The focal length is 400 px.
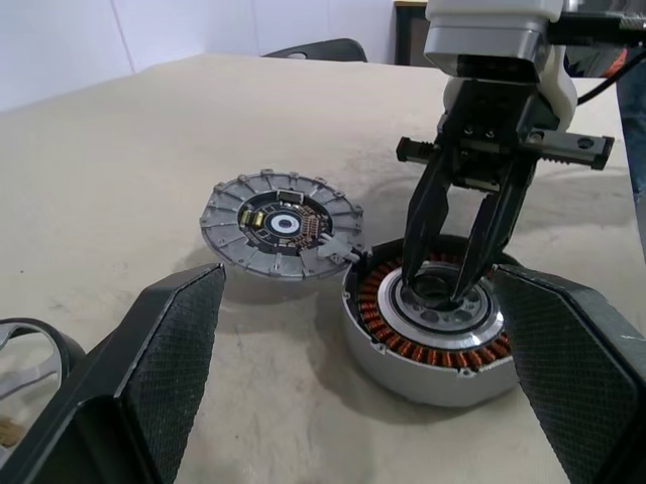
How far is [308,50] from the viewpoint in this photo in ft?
3.231

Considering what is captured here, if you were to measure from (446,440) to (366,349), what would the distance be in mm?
46

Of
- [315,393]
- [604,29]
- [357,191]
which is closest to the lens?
[604,29]

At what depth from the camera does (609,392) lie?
0.060 m

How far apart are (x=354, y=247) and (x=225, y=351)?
0.267ft

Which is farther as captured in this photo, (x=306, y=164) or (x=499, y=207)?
(x=306, y=164)

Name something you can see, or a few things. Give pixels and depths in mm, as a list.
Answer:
- lid (282,220): 212 mm

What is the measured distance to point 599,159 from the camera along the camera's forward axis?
0.171m

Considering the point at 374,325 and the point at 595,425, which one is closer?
the point at 595,425

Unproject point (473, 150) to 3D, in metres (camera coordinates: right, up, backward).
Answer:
(0.075, 0.048, -0.195)

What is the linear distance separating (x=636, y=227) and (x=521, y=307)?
0.800 ft

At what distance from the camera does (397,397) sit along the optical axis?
16.8 centimetres

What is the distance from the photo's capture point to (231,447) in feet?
0.508

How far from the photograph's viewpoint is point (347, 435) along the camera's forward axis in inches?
6.19

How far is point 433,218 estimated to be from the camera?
0.642ft

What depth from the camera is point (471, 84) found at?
0.189 meters

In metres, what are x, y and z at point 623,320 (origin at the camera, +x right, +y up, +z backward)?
(0.051, -0.013, -0.067)

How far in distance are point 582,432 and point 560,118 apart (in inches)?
6.95
